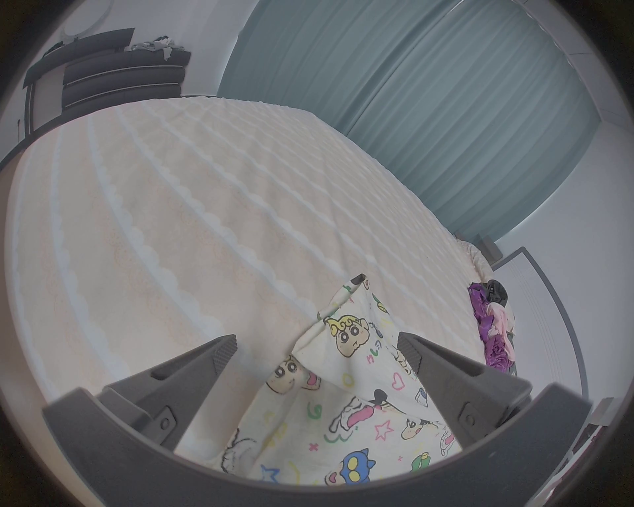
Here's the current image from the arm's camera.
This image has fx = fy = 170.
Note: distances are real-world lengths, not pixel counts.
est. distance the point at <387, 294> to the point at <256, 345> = 8.2 in.
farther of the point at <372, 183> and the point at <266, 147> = The point at <372, 183>.
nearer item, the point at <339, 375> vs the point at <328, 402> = The point at <328, 402>.
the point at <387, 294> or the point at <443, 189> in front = The point at <387, 294>.
